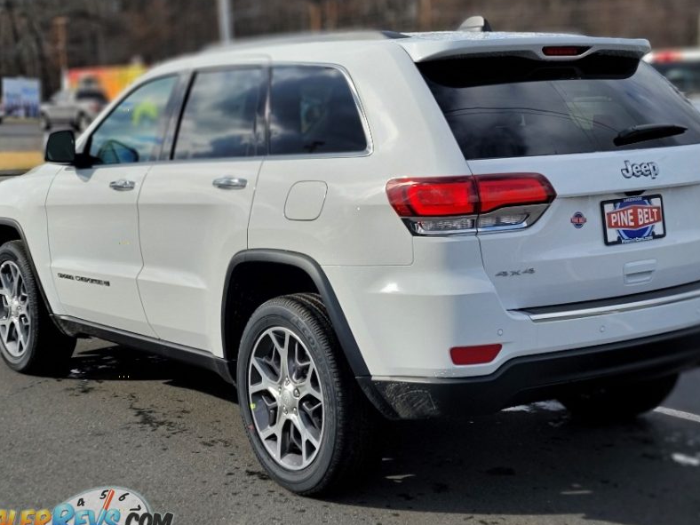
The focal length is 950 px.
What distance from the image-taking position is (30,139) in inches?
173

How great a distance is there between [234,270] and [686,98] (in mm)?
2095

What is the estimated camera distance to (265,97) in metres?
3.95

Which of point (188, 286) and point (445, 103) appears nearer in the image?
point (445, 103)

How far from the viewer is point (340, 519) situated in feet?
11.3

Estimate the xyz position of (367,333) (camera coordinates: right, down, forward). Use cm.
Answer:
(6, 24, 325)

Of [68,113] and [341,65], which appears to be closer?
[341,65]

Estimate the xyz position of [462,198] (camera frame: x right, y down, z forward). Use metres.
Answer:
(0.37, -0.21, 3.10)

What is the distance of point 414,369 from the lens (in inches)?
125

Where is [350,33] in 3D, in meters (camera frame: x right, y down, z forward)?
(0.00, -0.91, 3.76)

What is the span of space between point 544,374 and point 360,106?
1.17m

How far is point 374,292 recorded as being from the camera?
3.21 meters

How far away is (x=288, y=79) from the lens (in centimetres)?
388

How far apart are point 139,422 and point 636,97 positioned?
2475mm

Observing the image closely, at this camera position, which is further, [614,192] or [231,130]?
[231,130]

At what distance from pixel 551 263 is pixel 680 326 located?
2.35 feet

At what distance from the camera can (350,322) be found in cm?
331

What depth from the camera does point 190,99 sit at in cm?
422

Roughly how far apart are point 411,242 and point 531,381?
0.65 m

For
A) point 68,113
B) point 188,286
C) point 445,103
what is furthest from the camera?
point 68,113

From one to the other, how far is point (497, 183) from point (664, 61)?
9.94 m

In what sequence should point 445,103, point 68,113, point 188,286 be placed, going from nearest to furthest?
point 445,103
point 188,286
point 68,113

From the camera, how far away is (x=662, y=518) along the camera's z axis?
365cm
